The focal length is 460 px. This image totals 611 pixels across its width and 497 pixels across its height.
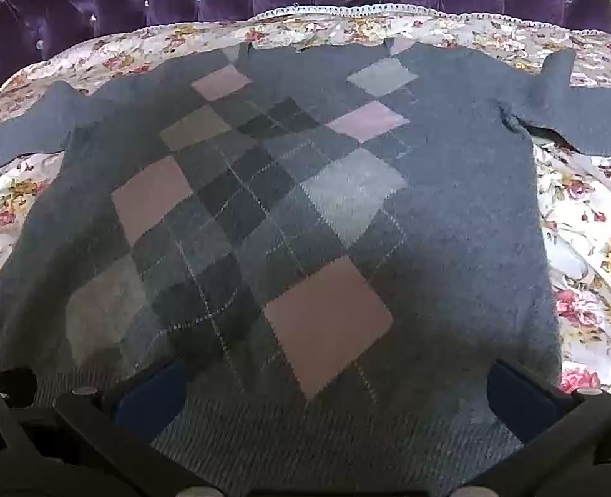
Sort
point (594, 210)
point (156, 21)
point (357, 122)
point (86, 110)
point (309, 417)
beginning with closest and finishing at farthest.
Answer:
point (309, 417), point (594, 210), point (357, 122), point (86, 110), point (156, 21)

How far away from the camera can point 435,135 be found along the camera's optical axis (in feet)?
1.026

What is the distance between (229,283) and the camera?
24.4 centimetres

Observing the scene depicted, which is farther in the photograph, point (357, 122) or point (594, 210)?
point (357, 122)

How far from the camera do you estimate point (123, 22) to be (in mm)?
645

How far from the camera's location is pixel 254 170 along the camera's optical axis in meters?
0.299

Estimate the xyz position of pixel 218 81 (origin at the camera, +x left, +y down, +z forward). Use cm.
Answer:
(8.7, -16.4, 43.5)

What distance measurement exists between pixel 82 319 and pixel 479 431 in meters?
0.208

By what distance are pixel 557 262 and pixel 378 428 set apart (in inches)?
5.13

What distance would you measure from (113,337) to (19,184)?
235mm

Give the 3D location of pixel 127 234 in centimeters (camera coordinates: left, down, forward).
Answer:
(11.5, -0.9, 28.3)

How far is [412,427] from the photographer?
0.174 m

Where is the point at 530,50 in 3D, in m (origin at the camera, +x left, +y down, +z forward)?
(-0.256, -0.231, 0.458)

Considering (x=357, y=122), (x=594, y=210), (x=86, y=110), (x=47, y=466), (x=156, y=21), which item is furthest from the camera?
(x=156, y=21)

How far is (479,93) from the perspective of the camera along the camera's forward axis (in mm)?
367

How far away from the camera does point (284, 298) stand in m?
0.228

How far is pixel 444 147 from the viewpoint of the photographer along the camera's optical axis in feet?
0.980

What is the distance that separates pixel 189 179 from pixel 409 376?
0.197 meters

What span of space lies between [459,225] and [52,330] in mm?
233

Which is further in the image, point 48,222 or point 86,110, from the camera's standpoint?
point 86,110

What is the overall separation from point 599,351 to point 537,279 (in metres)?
0.048

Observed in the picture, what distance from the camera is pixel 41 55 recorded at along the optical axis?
651mm
